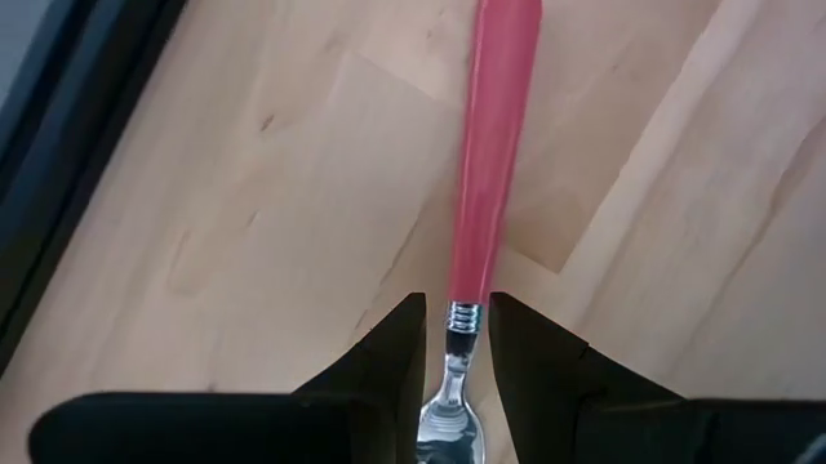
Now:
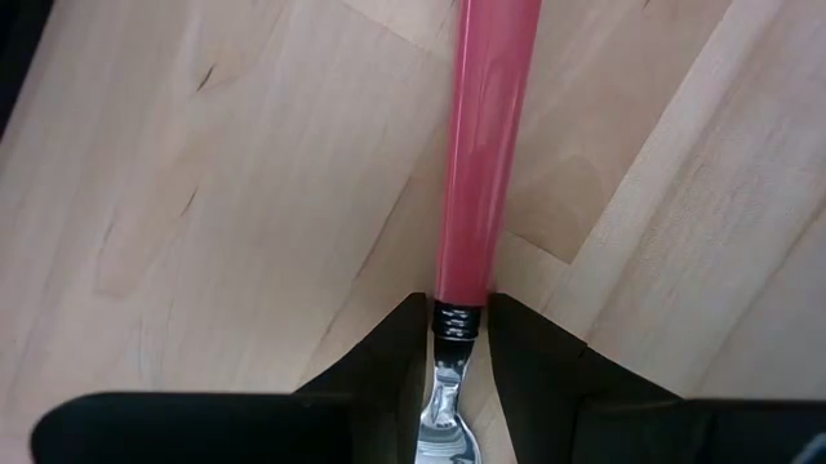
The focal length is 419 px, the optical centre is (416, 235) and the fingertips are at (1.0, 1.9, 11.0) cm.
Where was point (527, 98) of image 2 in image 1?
[522, 139]
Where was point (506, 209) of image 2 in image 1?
[505, 226]
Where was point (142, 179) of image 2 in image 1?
[214, 201]
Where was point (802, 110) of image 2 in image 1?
[738, 153]
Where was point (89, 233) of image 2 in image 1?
[170, 243]
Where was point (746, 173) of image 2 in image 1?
[698, 203]
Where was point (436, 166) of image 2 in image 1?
[450, 193]
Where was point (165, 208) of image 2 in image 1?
[231, 223]
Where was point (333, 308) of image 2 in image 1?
[363, 304]
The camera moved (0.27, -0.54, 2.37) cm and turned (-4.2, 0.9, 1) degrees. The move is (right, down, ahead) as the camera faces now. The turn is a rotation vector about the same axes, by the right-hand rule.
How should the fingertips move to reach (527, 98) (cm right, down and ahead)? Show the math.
Match in image 1: (522, 139)
Lens distortion: small
Without the rotation = (522, 139) rotated by (4.2, -0.9, -1) degrees = (515, 105)
Shift in x = 515 − 527 = -12 px
Pixels from centre = 515 − 416 = 99 px
Depth = (focal length × move right − pixels from centre × move ahead) / shift = (419 × 0.27 − 99 × 2.37) / (-12) = (113.13 − 234.63) / (-12) = -121.5 / (-12) = 10.1 cm
Right of the camera = (x − centre x) × depth / focal length = (527 − 416) × 10.1 / 419 = 2.7 cm
Down from the camera = (y − centre y) × depth / focal length = (98 − 235) × 10.1 / 419 = -3.3 cm
Offset = (right, down, depth) − fingertips = (2.7, -3.3, 10.1) − (1.0, 1.9, 11.0) = (1.7, -5.2, -0.9) cm
Between the fingers? no
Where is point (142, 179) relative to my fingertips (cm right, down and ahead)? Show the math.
Match in image 1: (214, 201)
Lens distortion: small
Without the rotation = (214, 201) rotated by (4.2, -0.9, -1) degrees = (203, 173)
Shift in x = 203 − 142 = 61 px
Pixels from centre = 203 − 416 = -213 px
Depth = (focal length × move right − pixels from centre × move ahead) / shift = (419 × 0.27 − (-213) × 2.37) / 61 = (113.13 − (-504.81)) / 61 = 617.94 / 61 = 10.1 cm
Right of the camera = (x − centre x) × depth / focal length = (142 − 416) × 10.1 / 419 = -6.6 cm
Down from the camera = (y − centre y) × depth / focal length = (179 − 235) × 10.1 / 419 = -1.3 cm
Offset = (right, down, depth) − fingertips = (-6.6, -1.3, 10.1) − (1.0, 1.9, 11.0) = (-7.6, -3.2, -0.9) cm
Between the fingers? no
